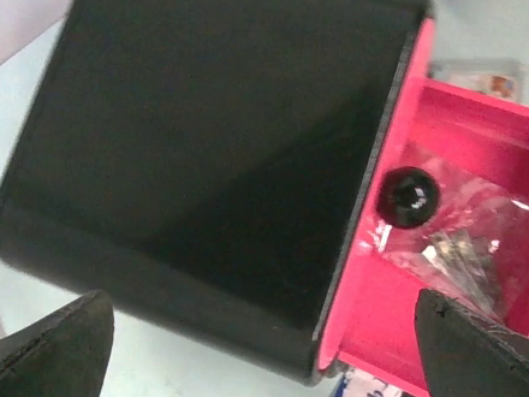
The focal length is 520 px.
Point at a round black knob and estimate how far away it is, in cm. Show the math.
Pixel: (409, 191)
Edge pixels: (408, 167), (408, 227)
Span in pixels = 227 − 167 = 60 px
Actual span ≈ 2.8 cm
Distance = focal length × actual span / span in pixels = 520 × 2.8 / 60 = 24.3 cm
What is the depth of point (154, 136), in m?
0.255
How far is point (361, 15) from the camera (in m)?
0.239
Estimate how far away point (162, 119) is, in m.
0.256
